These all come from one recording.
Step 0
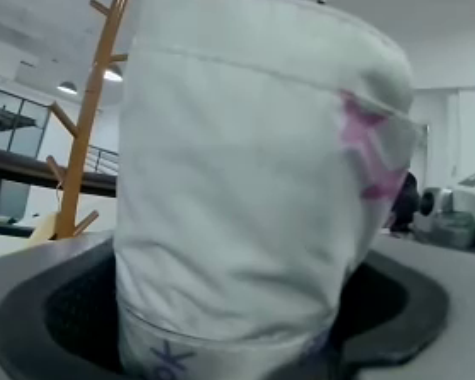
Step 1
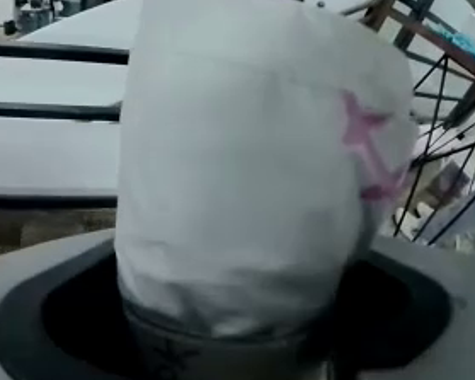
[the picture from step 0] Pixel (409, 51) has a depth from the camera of 2.1 metres.
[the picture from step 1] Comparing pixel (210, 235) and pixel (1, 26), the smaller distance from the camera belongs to pixel (210, 235).
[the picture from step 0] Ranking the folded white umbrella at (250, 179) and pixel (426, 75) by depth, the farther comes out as pixel (426, 75).
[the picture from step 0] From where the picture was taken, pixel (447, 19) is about 1.8 metres away.
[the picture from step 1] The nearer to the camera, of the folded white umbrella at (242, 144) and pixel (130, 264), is the folded white umbrella at (242, 144).
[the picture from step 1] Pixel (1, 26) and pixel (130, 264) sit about 7.7 metres from each other.
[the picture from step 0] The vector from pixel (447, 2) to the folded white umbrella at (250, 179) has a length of 3.3 metres.
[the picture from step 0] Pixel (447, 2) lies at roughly 1.8 metres from the camera.
